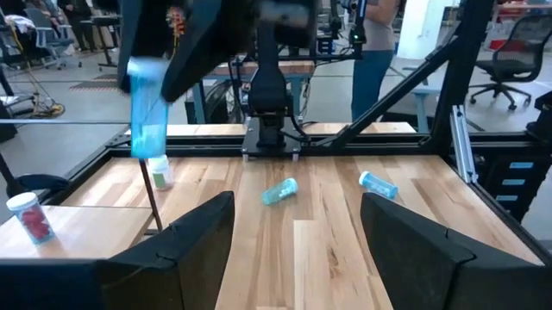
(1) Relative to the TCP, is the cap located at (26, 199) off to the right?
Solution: No.
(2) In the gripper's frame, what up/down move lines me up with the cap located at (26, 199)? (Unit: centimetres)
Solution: The up/down offset of the cap located at (26, 199) from the tool axis, in the end effector's frame, is 10.3cm down.
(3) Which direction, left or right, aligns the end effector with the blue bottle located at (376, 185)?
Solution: right
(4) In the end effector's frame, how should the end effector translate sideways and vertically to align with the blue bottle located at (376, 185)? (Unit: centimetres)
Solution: Move the gripper 16.0cm to the right and 15.6cm down.
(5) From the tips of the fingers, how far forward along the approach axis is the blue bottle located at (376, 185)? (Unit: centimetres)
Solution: 34.3cm or so.
